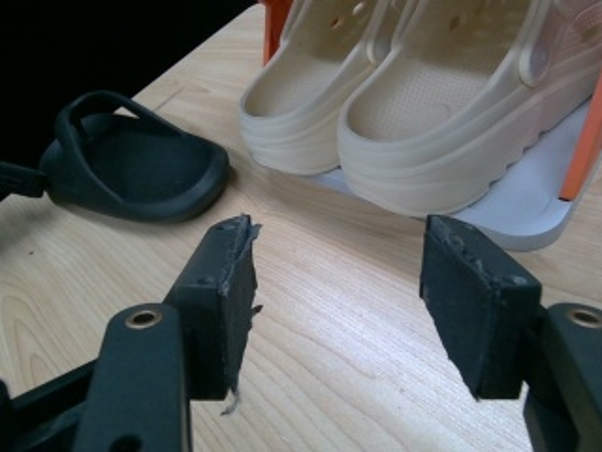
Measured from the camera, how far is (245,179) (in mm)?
329

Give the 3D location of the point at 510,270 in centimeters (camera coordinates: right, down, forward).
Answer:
(4.0, 0.8, 7.6)

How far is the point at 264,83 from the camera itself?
0.977ft

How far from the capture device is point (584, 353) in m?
0.061

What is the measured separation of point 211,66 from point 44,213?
0.825 feet

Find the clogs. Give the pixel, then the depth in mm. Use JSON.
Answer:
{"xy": [433, 104], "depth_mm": 245}

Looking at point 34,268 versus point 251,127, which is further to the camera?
point 34,268

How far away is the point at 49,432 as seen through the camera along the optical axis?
0.061m

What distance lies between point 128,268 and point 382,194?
20.3 centimetres

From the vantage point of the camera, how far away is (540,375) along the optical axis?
71 mm

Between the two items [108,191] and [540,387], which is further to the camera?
[108,191]

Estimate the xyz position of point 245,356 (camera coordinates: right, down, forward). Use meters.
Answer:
(-0.031, 0.073, 0.226)

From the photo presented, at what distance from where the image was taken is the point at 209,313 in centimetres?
7.4

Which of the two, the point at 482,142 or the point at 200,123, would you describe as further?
the point at 200,123

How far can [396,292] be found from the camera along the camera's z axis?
0.219 metres

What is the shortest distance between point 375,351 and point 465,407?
0.047 metres

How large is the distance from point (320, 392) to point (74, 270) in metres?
0.240

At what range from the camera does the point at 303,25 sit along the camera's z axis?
0.307 metres
